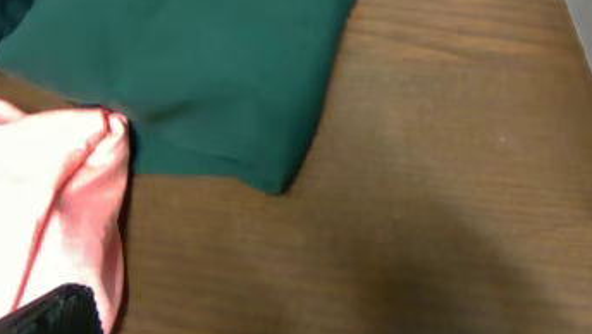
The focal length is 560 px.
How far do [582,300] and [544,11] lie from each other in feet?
0.595

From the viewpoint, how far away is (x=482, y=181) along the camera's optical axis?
0.253 metres

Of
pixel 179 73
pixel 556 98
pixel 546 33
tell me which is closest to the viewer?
pixel 179 73

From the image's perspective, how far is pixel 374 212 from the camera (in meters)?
0.249

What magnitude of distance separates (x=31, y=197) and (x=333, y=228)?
11.7 centimetres

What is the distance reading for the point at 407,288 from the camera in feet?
0.748

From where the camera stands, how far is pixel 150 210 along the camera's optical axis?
26.1 cm

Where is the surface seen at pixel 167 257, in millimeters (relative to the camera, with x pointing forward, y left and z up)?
(247, 53, -37)

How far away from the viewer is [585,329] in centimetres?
21.0

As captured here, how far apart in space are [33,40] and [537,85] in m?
0.238

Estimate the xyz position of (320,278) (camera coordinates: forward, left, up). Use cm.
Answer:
(23.4, -1.1, -4.5)

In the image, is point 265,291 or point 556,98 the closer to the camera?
point 265,291

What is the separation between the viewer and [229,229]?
25.1cm

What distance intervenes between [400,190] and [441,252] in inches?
1.37

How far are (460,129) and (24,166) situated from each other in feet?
0.626

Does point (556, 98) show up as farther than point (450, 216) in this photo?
Yes

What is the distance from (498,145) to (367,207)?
0.073 metres

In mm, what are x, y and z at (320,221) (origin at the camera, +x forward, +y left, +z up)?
(250, -12, -23)

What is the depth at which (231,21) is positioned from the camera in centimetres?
24.9

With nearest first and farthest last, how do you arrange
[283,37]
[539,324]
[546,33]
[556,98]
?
[539,324] < [283,37] < [556,98] < [546,33]

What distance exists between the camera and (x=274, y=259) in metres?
0.242

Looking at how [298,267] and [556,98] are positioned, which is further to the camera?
[556,98]

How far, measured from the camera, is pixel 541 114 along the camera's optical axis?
0.272 meters
